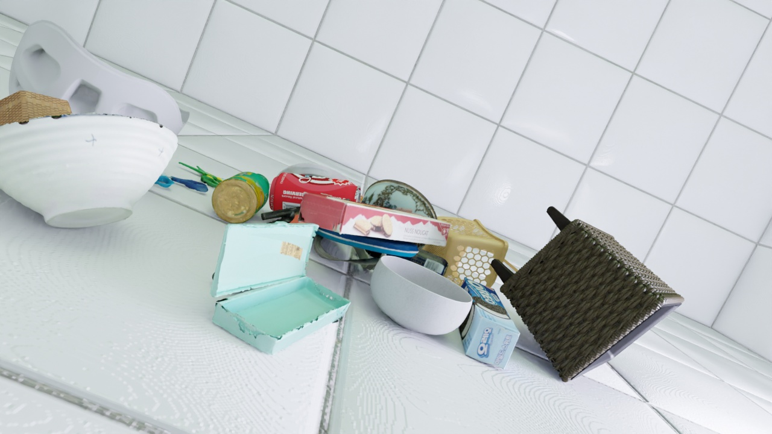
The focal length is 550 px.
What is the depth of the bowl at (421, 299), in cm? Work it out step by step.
Edges: (371, 275), (463, 321)
Actual span ≈ 13.3 cm
Apparent span = √((463 − 371)² + (321 − 275)²) = 103 px
Distance from the camera = focal length × actual span / apparent span = 550 × 13.3 / 103 = 71.0 cm
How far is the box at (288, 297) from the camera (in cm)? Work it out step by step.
Edges: (214, 304), (349, 303)
Actual span ≈ 13.4 cm
Apparent span = √((349 − 214)² + (304 − 303)²) = 135 px
Distance from the camera = focal length × actual span / apparent span = 550 × 13.4 / 135 = 54.6 cm
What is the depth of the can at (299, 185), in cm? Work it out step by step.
Edges: (268, 197), (359, 187)
Actual span ≈ 15.2 cm
Apparent span = √((359 − 268)² + (197 − 187)²) = 92 px
Distance from the camera = focal length × actual span / apparent span = 550 × 15.2 / 92 = 90.9 cm
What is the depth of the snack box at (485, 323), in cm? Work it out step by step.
Edges: (489, 288), (489, 365)
Actual span ≈ 11.1 cm
Apparent span = 365 − 288 = 77 px
Distance from the camera = focal length × actual span / apparent span = 550 × 11.1 / 77 = 79.3 cm
